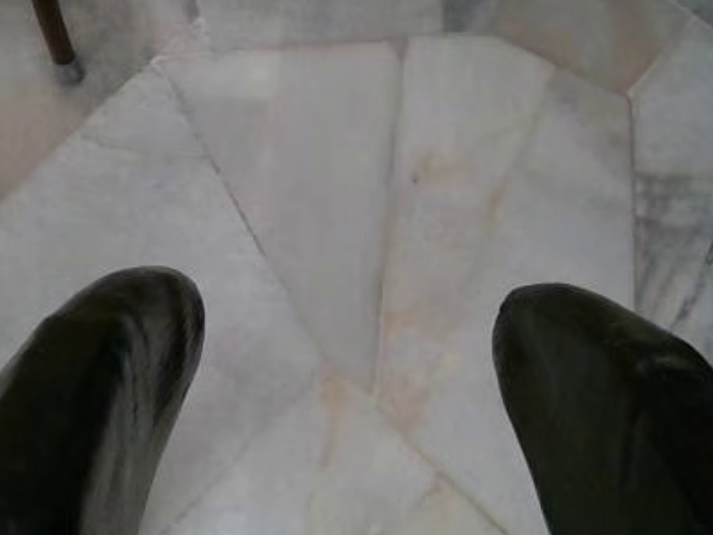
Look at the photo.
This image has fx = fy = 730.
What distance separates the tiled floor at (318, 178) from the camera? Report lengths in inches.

around 26.9 in

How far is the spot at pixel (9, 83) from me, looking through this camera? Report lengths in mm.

around 641 mm

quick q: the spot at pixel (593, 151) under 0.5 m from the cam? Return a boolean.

false

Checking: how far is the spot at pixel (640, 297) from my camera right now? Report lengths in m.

around 0.728 m

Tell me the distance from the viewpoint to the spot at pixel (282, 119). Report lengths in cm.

around 68.3 cm

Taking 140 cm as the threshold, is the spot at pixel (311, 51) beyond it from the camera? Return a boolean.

false

